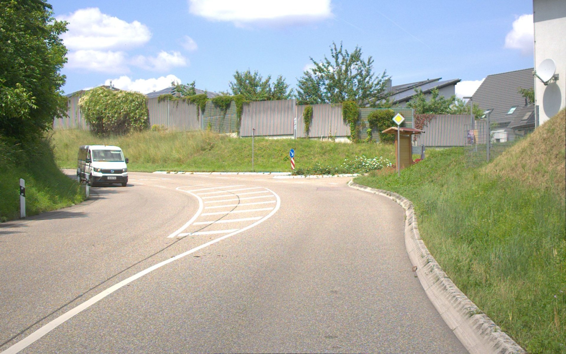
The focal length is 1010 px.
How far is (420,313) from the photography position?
10.2 m

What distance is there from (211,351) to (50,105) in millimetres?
32999

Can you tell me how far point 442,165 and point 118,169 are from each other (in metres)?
22.1

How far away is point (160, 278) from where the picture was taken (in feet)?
42.4

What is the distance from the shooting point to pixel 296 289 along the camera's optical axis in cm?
1188

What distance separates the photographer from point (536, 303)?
8.49 meters

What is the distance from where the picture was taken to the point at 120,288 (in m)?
11.8

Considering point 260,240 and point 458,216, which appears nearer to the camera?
point 458,216

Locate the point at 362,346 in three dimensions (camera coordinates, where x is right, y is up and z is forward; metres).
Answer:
(0.67, -1.42, 8.33)

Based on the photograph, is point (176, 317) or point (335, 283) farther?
point (335, 283)

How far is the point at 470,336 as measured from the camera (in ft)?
28.7

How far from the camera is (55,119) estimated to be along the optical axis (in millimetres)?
48612

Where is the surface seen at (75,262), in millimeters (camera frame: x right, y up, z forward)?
(-2965, -1272, 14570)

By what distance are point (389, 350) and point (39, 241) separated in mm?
11431

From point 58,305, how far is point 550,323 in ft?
16.3

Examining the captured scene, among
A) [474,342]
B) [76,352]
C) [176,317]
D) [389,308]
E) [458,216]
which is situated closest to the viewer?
[76,352]

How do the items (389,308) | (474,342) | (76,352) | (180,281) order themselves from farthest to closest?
(180,281)
(389,308)
(474,342)
(76,352)

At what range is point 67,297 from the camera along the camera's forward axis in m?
10.9

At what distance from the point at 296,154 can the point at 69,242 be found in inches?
2432

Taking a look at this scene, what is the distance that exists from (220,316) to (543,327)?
328 cm

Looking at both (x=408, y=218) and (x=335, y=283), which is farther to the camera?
(x=408, y=218)

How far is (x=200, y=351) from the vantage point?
8013 mm

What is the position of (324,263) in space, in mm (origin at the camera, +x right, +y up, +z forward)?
(651, -1331, 15046)
